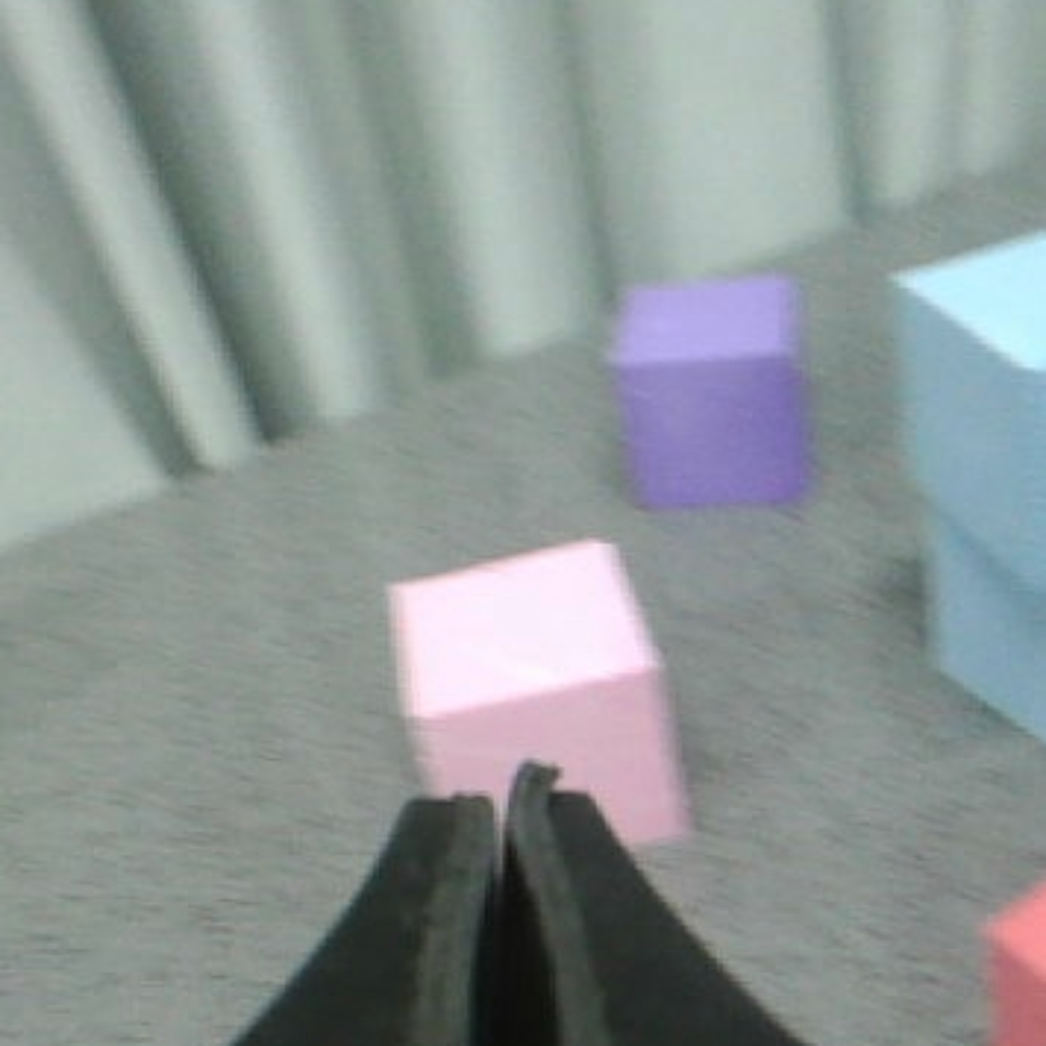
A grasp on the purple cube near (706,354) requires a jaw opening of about 61 mm.
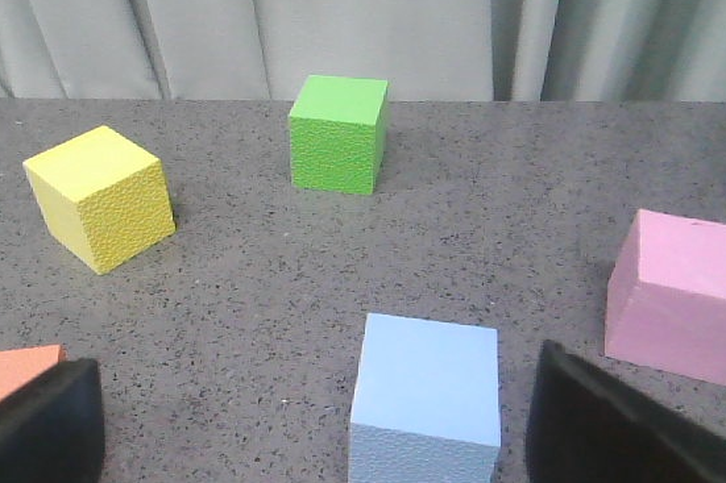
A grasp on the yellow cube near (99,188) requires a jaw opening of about 86 mm.
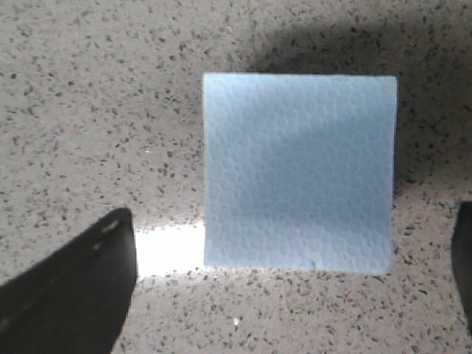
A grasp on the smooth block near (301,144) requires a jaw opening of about 58 mm.
